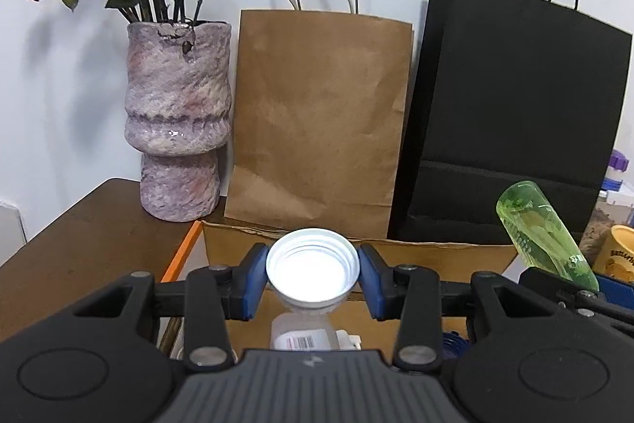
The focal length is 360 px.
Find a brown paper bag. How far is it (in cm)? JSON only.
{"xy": [320, 80], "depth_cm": 39.4}
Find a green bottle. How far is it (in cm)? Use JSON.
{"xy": [544, 242], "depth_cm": 16.0}
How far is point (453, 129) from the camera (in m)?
0.347
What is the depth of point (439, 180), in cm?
36.5
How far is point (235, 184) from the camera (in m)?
0.448
